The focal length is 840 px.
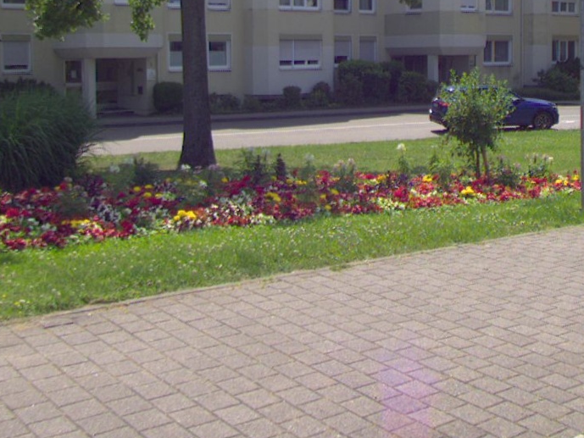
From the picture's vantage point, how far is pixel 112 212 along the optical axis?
749 cm

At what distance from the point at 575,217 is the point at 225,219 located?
3.31 metres

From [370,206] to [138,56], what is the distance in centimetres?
2986

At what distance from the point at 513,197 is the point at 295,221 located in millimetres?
3087

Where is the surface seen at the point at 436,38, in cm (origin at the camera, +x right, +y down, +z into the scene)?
(723, -861, 4097)

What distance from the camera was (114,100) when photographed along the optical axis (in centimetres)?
3884

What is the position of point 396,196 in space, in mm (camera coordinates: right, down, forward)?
(1108, -239, 8958)

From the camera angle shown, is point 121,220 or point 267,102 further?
point 267,102

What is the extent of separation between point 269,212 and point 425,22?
35.4m

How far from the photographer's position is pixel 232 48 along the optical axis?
3861 cm

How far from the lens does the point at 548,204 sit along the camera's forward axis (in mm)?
8739

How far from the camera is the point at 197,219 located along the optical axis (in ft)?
24.5

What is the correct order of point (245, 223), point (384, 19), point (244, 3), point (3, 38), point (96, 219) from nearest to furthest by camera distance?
point (96, 219) → point (245, 223) → point (3, 38) → point (244, 3) → point (384, 19)

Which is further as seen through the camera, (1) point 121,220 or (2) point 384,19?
(2) point 384,19

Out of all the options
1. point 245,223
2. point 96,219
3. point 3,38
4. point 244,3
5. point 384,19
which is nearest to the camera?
point 96,219

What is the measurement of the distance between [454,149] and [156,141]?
17758 mm

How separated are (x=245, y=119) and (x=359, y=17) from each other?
1157 centimetres

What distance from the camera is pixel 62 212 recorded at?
24.5ft

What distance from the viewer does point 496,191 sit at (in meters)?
9.79

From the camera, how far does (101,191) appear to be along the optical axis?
8693 millimetres

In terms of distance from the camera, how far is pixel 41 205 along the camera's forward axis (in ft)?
26.3

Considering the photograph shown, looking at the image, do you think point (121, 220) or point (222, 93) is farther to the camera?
point (222, 93)

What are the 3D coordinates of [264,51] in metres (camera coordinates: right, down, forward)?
(-1.30, -7.41, 38.31)
